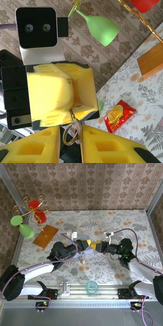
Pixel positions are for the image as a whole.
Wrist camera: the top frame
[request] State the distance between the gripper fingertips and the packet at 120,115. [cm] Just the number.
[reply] 39.4
